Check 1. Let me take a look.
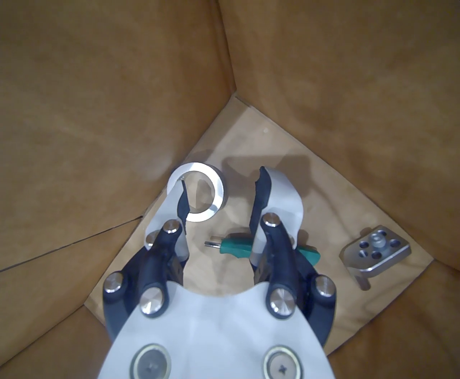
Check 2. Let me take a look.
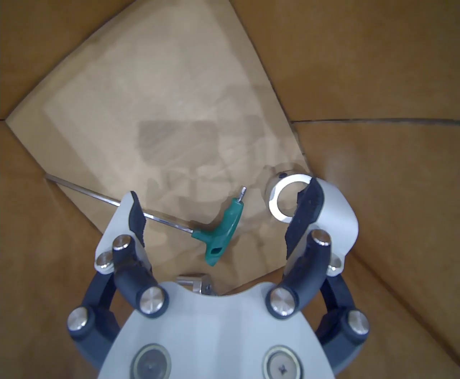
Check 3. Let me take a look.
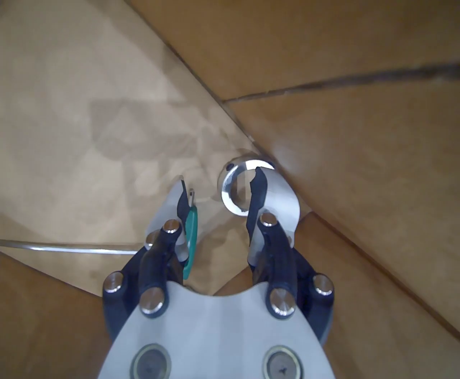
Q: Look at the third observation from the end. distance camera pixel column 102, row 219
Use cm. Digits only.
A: 11.3
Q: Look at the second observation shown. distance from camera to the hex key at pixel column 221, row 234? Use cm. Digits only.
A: 17.0
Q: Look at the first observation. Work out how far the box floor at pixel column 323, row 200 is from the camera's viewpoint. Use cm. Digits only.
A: 14.1
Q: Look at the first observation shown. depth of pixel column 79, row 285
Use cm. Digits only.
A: 14.9
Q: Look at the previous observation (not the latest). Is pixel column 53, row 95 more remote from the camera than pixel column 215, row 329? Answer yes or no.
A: Yes
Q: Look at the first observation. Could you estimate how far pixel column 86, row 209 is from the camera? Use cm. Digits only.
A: 9.2
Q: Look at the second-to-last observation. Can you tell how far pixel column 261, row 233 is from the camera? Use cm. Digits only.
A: 18.9
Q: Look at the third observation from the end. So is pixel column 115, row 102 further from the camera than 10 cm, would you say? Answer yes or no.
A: No
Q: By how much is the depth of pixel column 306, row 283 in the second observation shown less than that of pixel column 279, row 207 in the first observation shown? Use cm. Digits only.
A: 3.1
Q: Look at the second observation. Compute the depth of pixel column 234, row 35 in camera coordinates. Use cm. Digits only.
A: 13.1
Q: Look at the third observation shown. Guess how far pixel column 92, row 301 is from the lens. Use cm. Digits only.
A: 16.0
